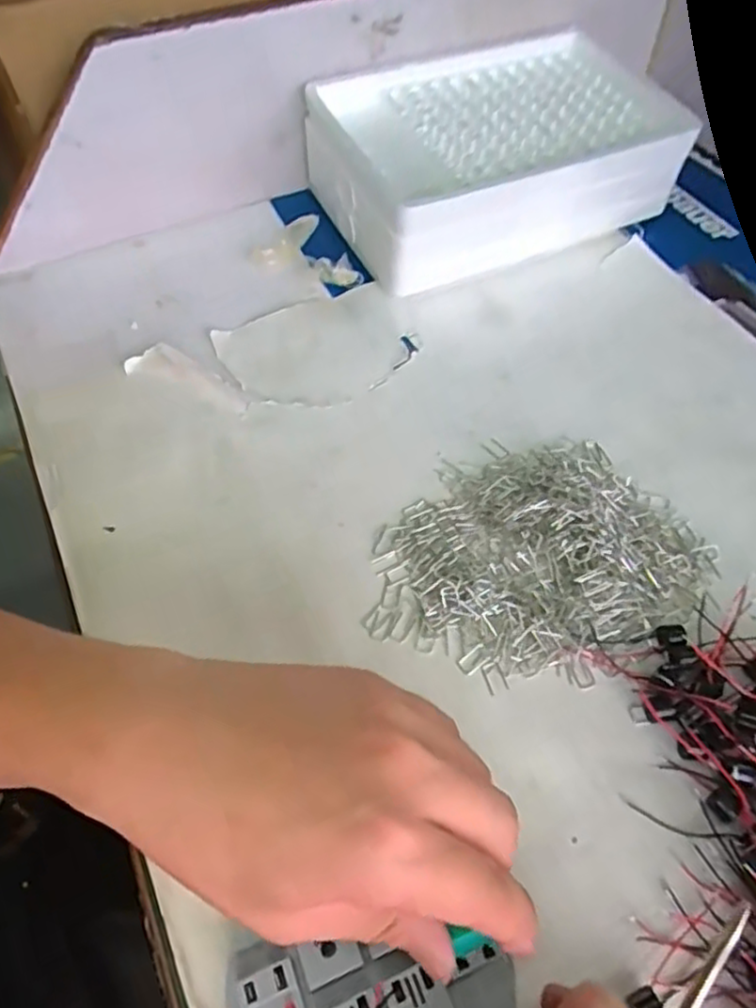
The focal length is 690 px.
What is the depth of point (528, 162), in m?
0.477
